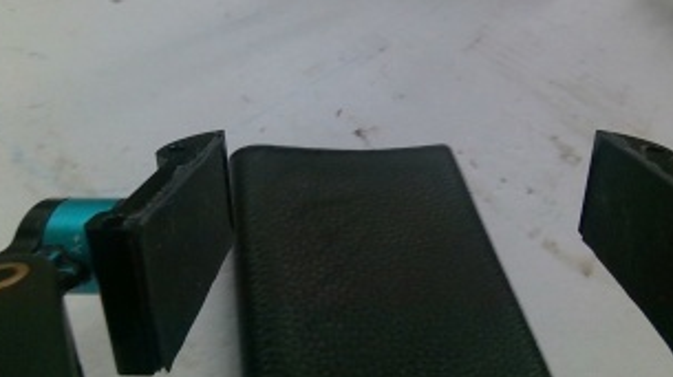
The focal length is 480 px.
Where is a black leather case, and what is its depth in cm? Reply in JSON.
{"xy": [385, 331], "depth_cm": 14.6}
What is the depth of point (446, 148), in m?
0.210
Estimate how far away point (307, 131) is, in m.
0.223
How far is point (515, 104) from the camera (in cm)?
28.0
